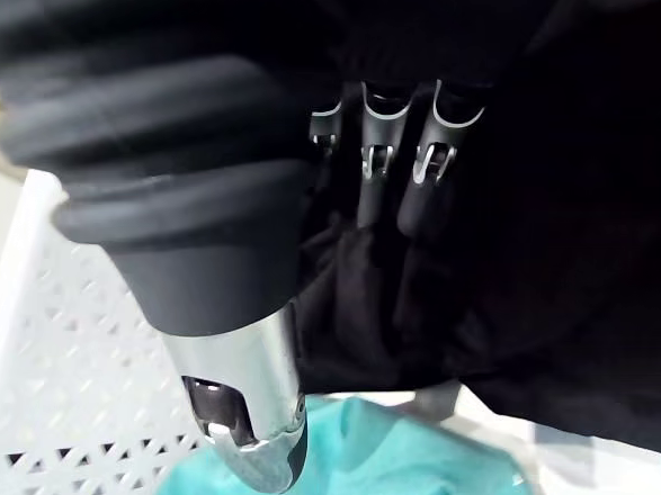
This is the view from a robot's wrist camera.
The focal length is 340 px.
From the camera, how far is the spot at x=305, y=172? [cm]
Approximately 5.8 cm.
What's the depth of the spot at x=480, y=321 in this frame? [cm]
About 14.5 cm from the camera.
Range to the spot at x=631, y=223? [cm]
That's 11.4 cm.
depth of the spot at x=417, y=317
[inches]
6.2 in from the camera.
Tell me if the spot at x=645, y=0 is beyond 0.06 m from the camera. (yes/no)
yes
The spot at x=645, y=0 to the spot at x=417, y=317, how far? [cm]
My estimate is 12.8 cm.
